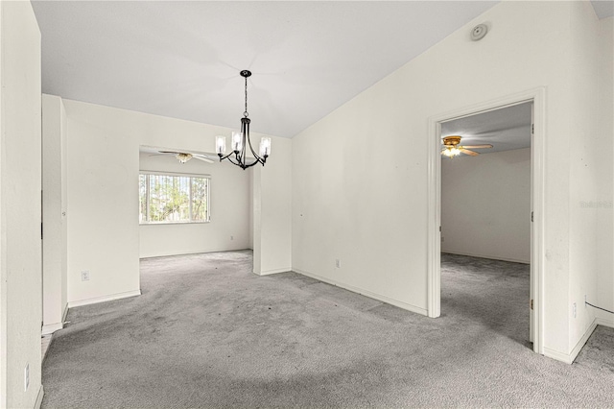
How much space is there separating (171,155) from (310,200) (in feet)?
13.1

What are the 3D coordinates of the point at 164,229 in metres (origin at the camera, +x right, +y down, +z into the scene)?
(-3.34, 0.60, 7.23)

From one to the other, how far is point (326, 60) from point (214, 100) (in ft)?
5.01

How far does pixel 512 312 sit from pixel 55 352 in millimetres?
4274

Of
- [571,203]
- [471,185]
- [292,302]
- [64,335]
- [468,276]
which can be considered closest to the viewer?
[571,203]

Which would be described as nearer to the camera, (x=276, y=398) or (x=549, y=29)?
(x=276, y=398)

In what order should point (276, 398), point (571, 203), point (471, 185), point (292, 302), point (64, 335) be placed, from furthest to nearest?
point (471, 185) → point (292, 302) → point (64, 335) → point (571, 203) → point (276, 398)

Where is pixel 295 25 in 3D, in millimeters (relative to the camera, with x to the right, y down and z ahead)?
(-102, -1524, 2627)

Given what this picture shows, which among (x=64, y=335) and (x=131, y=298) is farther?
(x=131, y=298)

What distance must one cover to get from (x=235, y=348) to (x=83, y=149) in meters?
2.92

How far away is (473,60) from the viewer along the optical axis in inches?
111

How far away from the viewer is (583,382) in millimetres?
2016

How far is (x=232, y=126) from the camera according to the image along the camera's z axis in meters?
4.66

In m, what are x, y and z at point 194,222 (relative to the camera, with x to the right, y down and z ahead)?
(-2.78, 0.44, 7.61)

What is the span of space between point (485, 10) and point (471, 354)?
288 cm

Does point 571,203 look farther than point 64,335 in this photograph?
No

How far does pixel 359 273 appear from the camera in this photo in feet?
13.3

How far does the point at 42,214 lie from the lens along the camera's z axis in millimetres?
2934

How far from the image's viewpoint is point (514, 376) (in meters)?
2.08

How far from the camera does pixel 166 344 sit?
8.48ft

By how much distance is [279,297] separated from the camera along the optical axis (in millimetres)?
3912

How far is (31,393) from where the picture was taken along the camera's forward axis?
5.29ft

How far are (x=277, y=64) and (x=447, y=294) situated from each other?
3435mm
